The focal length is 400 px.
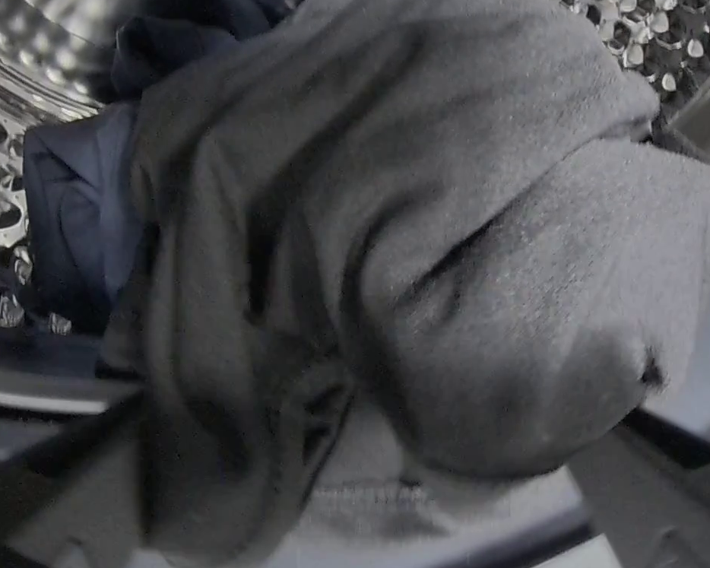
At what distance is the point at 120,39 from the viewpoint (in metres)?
0.18

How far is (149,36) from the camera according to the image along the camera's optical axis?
18.3 cm

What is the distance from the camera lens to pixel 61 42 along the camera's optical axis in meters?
0.19

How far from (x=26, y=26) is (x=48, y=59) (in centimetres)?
3.0

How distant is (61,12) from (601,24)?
14.62 inches

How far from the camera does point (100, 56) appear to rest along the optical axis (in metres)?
0.21

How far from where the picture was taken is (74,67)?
0.689ft

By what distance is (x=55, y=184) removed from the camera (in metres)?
0.15

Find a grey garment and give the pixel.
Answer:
(424, 240)

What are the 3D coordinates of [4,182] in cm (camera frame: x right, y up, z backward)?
(-21.9, 4.7, -19.1)

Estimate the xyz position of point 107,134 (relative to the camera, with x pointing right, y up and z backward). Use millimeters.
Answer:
(-100, 54, -133)

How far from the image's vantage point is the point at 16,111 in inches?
7.97

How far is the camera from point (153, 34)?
0.18 metres
